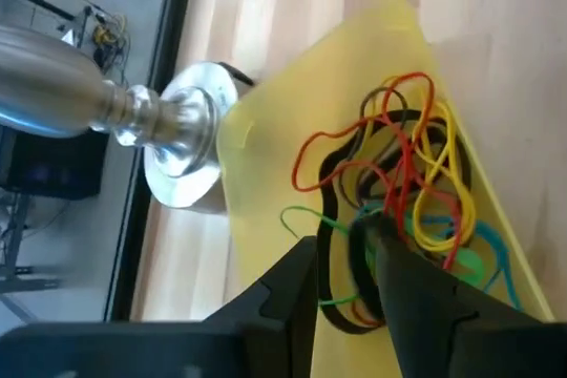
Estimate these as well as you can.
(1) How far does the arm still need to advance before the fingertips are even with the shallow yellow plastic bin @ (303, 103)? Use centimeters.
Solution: 11.8 centimeters
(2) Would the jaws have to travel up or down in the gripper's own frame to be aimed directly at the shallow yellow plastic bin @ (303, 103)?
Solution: up
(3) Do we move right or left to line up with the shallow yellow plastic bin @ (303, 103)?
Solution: left
